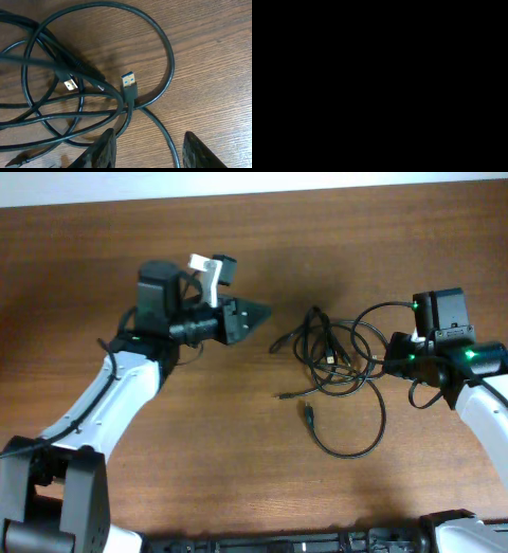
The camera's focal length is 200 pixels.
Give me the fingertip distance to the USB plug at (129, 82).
13.2 centimetres.
